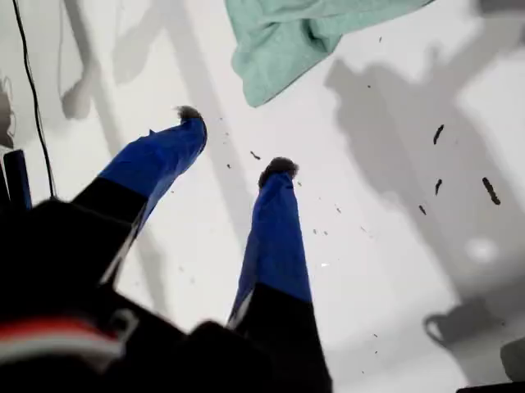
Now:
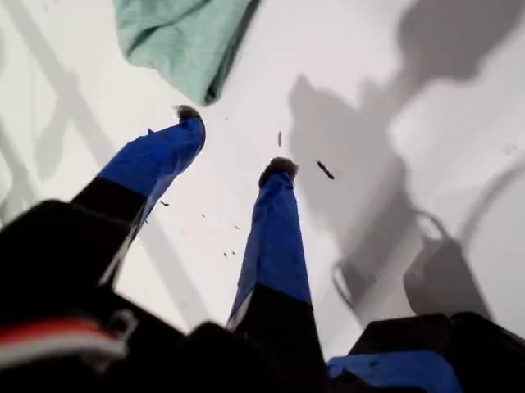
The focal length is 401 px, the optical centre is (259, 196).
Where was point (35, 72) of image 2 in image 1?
out of view
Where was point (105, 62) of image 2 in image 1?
out of view
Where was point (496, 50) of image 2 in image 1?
out of view
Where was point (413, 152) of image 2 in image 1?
out of view
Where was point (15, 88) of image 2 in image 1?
out of view
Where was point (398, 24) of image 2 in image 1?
out of view
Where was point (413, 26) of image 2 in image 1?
out of view
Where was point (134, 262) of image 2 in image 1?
[210, 209]
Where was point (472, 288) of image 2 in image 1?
out of view
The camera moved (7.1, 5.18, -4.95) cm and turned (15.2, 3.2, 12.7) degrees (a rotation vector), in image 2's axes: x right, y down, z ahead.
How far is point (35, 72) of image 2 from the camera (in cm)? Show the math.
Match in image 1: out of view, so can't triangulate
Depth ≈ 42.0 cm
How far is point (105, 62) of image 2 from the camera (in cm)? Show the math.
Match in image 1: out of view, so can't triangulate
Depth ≈ 36.4 cm
